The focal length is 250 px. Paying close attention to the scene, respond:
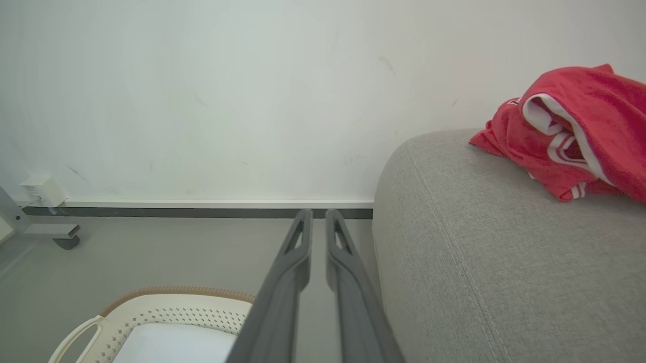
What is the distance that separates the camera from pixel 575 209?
0.228 meters

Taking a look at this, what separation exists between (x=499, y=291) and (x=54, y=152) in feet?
3.493

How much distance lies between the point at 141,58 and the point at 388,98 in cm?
54.8

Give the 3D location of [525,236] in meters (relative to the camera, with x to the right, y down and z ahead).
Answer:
(0.193, 0.034, 0.221)

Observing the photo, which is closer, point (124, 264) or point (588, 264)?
point (588, 264)

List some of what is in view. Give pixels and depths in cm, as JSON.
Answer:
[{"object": "clothing", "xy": [581, 126], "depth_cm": 20.7}]

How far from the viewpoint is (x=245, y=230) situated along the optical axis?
2.452ft

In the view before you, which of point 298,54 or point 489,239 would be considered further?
point 298,54

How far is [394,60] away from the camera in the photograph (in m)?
0.493

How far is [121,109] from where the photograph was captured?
0.593 meters

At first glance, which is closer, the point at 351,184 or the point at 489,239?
the point at 489,239

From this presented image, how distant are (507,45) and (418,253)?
0.478 metres

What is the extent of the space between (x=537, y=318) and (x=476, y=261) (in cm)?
6.3

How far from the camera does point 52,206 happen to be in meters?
0.753

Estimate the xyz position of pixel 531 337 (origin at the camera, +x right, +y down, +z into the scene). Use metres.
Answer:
(0.152, 0.098, 0.166)

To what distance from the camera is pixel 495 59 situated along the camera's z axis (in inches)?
18.69

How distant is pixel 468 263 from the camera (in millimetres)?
228

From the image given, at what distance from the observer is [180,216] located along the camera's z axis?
80.0 centimetres
